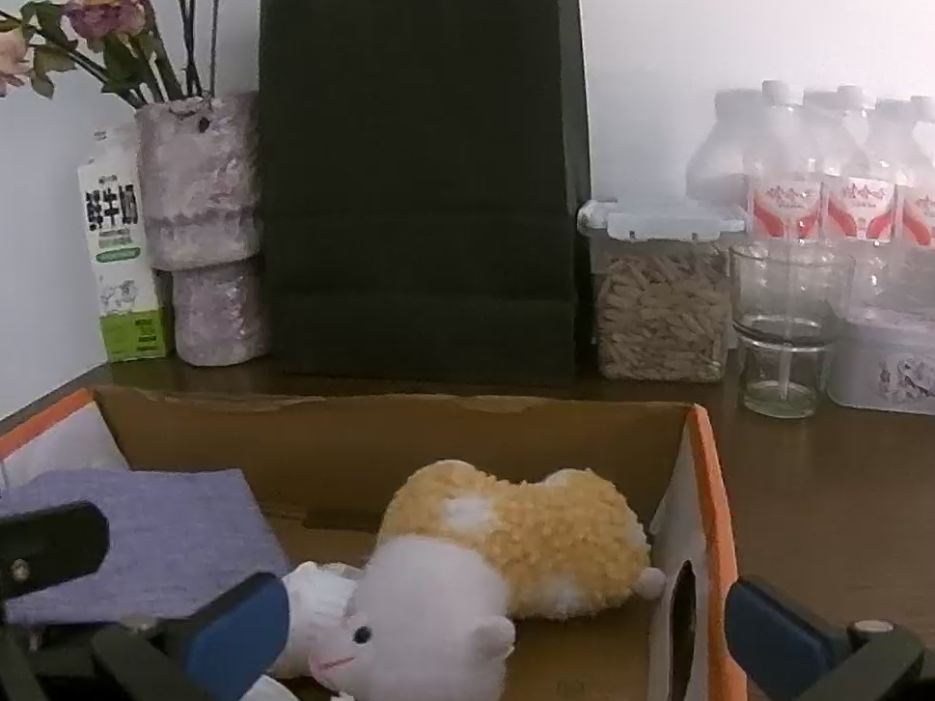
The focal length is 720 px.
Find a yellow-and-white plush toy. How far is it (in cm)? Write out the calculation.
Location: (568, 549)
Edges: (379, 531), (649, 550)
Span in pixels = sqrt((649 - 379)^2 + (550 - 531)^2) = 271 px
True span ≈ 10.3 cm
Depth = focal length * true span / span in pixels = 720 * 10.3 / 271 = 27.4 cm
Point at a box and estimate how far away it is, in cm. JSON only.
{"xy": [134, 331], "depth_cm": 64.4}
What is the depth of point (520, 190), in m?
0.490
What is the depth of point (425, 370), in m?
0.560
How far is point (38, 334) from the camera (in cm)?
81.2
